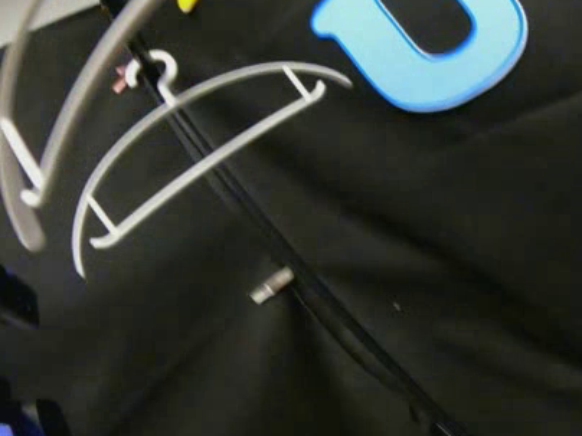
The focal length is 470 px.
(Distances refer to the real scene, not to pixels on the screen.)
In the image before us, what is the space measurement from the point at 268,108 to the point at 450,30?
1.458 ft

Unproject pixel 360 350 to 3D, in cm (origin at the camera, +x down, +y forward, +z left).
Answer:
(34.7, 102.8, -15.4)

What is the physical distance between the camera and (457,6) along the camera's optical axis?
529mm

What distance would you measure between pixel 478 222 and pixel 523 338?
0.340m

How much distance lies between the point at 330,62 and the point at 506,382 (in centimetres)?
83.3

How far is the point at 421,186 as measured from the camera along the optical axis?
718 mm

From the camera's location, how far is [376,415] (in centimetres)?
109.2

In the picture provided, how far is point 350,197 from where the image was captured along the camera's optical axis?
84.8 cm

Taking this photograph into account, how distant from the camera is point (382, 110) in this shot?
27.44 inches

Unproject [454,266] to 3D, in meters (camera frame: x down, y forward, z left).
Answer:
(0.100, 0.797, -0.297)

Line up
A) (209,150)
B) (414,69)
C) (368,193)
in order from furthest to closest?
(209,150) > (368,193) > (414,69)

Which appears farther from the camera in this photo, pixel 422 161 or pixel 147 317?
pixel 147 317

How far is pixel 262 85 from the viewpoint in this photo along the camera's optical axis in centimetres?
91.2

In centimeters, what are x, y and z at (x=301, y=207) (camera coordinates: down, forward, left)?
(-2.3, 95.9, -2.1)

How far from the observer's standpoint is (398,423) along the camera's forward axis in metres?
1.083

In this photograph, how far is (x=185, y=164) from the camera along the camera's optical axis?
1.056m

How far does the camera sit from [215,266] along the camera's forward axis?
109.9 centimetres

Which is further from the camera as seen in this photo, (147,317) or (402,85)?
(147,317)

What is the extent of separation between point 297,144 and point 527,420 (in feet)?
2.937

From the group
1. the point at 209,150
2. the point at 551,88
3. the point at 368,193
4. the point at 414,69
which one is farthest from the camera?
the point at 209,150

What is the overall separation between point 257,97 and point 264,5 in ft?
0.730

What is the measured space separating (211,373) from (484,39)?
3.494 ft

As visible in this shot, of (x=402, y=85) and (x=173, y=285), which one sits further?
(x=173, y=285)
